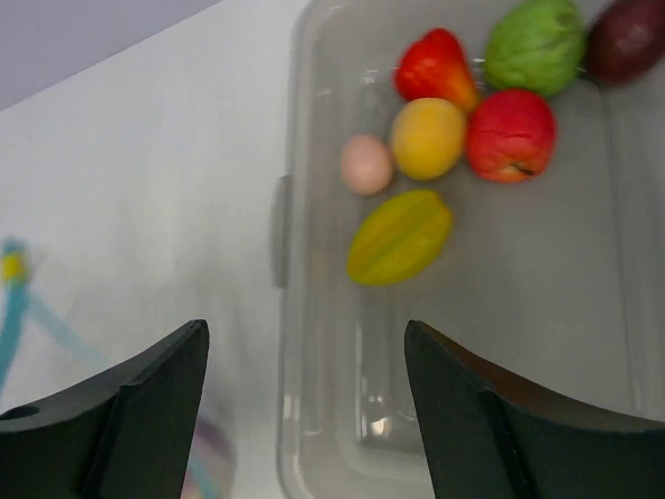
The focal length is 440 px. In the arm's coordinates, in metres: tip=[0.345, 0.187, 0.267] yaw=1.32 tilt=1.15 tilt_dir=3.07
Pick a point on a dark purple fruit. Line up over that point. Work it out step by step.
Dark purple fruit: at (626, 39)
Where the gripper would land: (416, 361)
Gap right in the image ≈ 0.169 m
Gap up in the image ≈ 0.218 m
Image right, in the arm's axes = (cos(yaw), sin(yaw)) = (cos(1.32), sin(1.32)) = (0.248, 0.969)
Image up, in the arm's axes = (-sin(yaw), cos(yaw)) = (-0.969, 0.248)
Move = gap right · image right + gap up · image up = 0.169 · (0.248, 0.969) + 0.218 · (-0.969, 0.248) = (-0.169, 0.218) m
New position = tip + move = (0.345, 0.187) + (-0.169, 0.218) = (0.176, 0.405) m
Length of the move = √((-0.169)² + 0.218²) = 0.276 m
Already lined up (within 0.02 m)? 0.276 ≥ 0.02, so no
